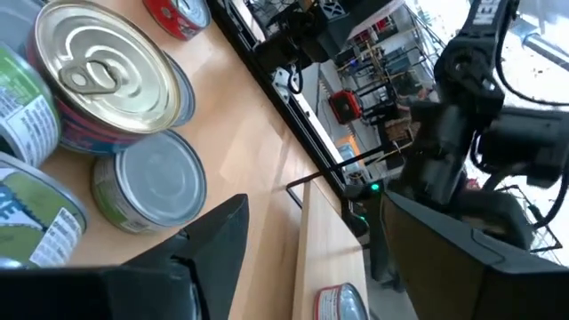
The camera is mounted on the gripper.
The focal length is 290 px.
Q: with the gripper stationary, does the gold-lidded tin seen at <108, 75> need to move left to line up with it?
A: no
Q: Looking at this image, is the green-labelled tin seen at <152, 188> to the left of the gripper?
A: yes
Q: Take the gold-lidded tin seen at <108, 75> as the reference point: in the frame, is the green-labelled tin seen at <152, 188> up or down from it?
A: down
